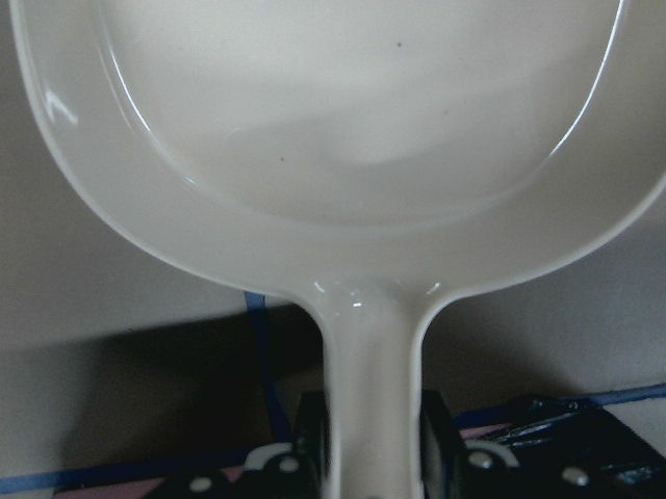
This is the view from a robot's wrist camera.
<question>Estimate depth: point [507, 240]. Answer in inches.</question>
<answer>~6.9 in</answer>
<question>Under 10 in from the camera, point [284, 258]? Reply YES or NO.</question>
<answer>YES</answer>
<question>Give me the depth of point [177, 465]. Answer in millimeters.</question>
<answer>~249 mm</answer>
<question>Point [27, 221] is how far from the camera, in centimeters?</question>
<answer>~21.5 cm</answer>
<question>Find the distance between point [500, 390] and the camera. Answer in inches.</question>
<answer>~9.6 in</answer>
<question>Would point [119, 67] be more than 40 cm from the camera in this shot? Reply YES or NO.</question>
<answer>NO</answer>
